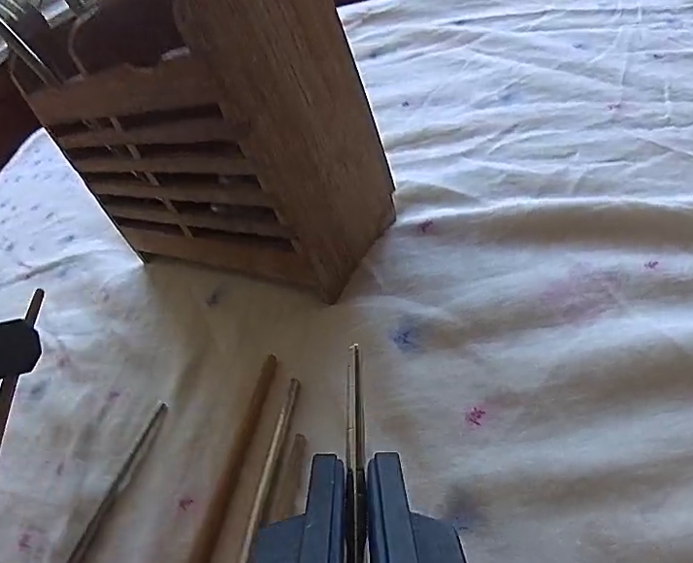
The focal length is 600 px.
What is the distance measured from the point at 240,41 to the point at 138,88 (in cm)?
4.9

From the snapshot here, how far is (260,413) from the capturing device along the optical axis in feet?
0.704

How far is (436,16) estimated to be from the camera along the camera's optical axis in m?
0.429

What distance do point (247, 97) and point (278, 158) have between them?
2.6 centimetres

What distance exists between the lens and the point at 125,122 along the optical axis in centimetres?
22.7

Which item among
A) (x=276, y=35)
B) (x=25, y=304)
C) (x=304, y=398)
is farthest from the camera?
(x=25, y=304)

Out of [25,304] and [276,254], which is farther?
[25,304]

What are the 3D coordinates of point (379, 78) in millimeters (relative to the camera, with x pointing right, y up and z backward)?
(22, 136, -383)

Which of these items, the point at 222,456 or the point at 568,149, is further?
the point at 568,149

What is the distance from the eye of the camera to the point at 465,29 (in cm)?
39.2

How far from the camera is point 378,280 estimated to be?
245mm

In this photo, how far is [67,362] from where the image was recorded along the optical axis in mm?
280

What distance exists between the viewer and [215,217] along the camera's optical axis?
0.244 meters

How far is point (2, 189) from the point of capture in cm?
53.4

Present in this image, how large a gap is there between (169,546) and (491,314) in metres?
0.140

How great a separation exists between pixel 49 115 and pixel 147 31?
73 millimetres

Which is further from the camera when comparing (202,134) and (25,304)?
(25,304)

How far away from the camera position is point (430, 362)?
206 millimetres

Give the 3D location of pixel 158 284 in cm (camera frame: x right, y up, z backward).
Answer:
(-9.7, -0.1, -29.9)

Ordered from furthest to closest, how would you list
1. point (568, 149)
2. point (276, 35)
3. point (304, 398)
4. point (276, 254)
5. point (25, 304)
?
1. point (25, 304)
2. point (568, 149)
3. point (276, 254)
4. point (304, 398)
5. point (276, 35)

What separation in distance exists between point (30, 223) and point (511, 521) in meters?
0.427

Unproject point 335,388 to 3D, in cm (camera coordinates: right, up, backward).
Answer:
(-0.4, -3.8, -21.1)

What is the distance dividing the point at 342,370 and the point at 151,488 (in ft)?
0.277
